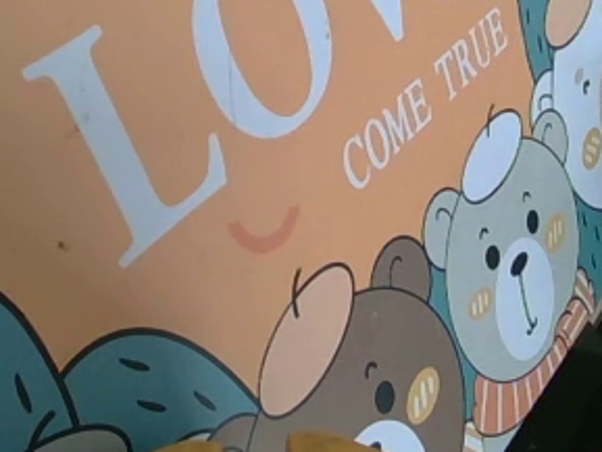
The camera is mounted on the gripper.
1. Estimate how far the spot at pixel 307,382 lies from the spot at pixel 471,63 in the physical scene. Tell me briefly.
~0.057 m
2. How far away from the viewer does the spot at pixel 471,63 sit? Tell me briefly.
The camera is 0.131 m from the spot at pixel 471,63.
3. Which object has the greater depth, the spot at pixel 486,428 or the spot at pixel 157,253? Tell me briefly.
Looks like the spot at pixel 486,428.
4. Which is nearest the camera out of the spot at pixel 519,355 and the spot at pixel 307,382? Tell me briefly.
Should be the spot at pixel 307,382.
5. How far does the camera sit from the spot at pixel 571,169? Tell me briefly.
0.158 m from the camera.
